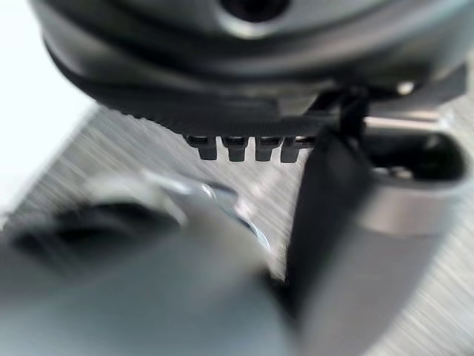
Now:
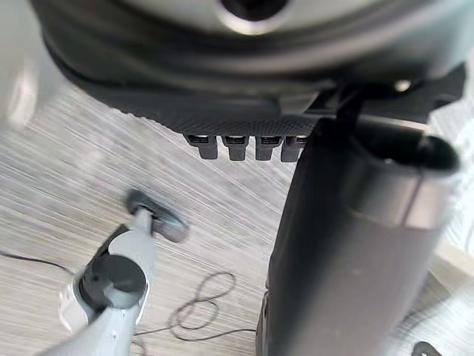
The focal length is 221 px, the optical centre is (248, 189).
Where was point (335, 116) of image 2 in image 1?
on the gripper
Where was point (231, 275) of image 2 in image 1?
out of view
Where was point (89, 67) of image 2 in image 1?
on the gripper
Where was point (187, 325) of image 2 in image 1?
out of view
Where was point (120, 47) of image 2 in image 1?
on the gripper
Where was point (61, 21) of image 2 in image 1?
on the gripper
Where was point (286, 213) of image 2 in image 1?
on the gripper
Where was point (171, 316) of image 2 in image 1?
out of view
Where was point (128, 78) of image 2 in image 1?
on the gripper
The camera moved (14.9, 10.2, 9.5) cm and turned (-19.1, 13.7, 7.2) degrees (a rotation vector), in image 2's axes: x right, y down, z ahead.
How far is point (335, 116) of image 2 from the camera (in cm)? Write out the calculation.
Same point in image 1: it moves with the camera, so can't triangulate
Depth: about 5.5 cm
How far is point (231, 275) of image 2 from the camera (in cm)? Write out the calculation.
Same point in image 1: out of view, so can't triangulate
Depth: about 86.0 cm
